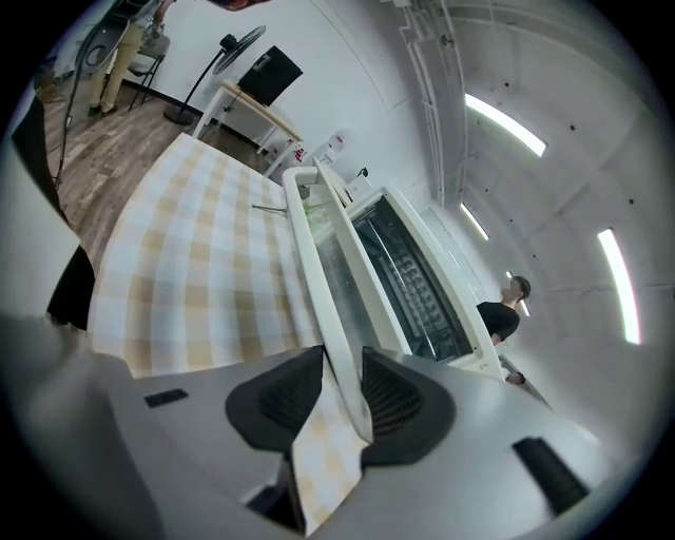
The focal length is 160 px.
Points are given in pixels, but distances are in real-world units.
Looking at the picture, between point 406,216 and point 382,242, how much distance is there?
0.076m

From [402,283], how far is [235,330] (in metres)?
0.283

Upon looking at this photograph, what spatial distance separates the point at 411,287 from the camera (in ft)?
0.899

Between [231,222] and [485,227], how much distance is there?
5.955m

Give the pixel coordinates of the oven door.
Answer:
[314, 238]

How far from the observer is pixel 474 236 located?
408.4cm

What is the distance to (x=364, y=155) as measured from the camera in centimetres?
293.4

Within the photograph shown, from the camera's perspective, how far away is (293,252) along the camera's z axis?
0.385 m

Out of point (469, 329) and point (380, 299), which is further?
point (469, 329)

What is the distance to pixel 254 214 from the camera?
1.098 feet

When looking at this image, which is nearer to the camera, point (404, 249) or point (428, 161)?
point (404, 249)

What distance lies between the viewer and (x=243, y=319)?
207mm

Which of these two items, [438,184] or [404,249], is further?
[438,184]

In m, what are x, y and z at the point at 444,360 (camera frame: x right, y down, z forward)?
(0.159, 0.136, 0.203)

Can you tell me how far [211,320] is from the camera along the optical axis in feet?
0.553

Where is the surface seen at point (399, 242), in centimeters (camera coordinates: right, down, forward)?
(11.3, -5.9, 29.9)

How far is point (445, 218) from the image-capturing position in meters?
4.623

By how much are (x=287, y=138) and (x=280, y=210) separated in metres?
2.530
